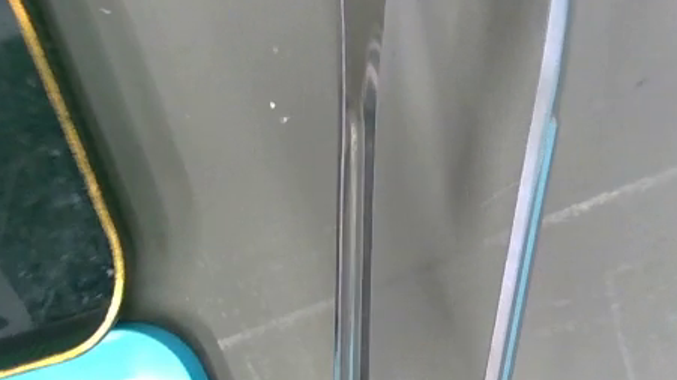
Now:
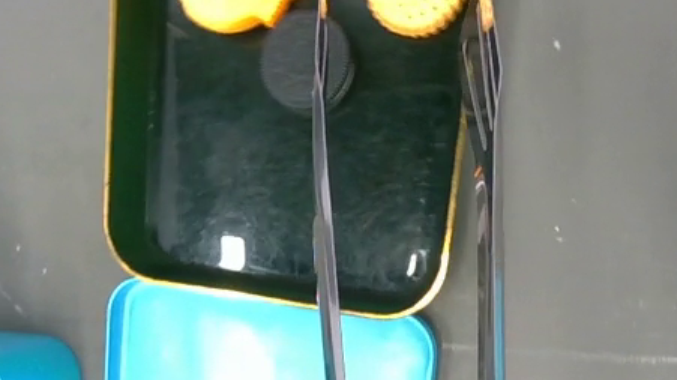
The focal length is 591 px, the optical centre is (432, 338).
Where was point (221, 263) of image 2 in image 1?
out of view
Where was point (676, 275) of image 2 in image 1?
[477, 95]
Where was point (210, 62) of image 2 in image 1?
out of view
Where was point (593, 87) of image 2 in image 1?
out of view
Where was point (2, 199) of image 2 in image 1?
out of view
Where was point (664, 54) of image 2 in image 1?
out of view
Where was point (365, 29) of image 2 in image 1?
out of view
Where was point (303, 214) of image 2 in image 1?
out of view
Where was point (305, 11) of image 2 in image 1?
out of view
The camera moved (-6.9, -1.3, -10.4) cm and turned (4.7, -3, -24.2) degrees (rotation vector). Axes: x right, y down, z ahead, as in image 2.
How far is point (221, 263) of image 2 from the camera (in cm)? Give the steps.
In image 1: out of view, so can't triangulate
Depth by eye ≈ 31.4 cm
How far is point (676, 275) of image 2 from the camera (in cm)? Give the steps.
In image 1: (477, 95)
Lens distortion: small
With the camera's turn undone = (477, 95) rotated by (-4.7, 3, 24.2) degrees = (590, 192)
Shift in x = 590 − 676 = -86 px
Pixels from centre = 590 − 432 = 158 px
Depth = (focal length × move right − pixels from centre × move ahead) ÷ shift = (591 × (-6.9) − 158 × (-10.4)) ÷ (-86) = (-4077.9 − (-1643.2)) ÷ (-86) = -2434.7 ÷ (-86) = 28.3 cm
